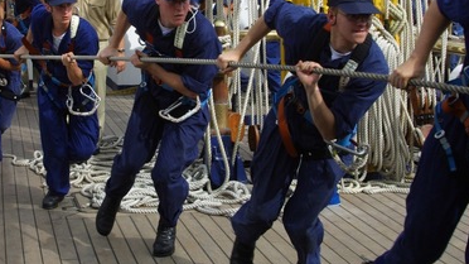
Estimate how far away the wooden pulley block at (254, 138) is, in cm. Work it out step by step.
Endpoints: (253, 125), (253, 152)
Physical span ≈ 18.4 cm
Span in pixels = 152 - 125 = 27 px
Focal length ≈ 890 px
Distance from the camera = focal length * physical span / span in pixels = 890 * 18.4 / 27 = 606.5 cm
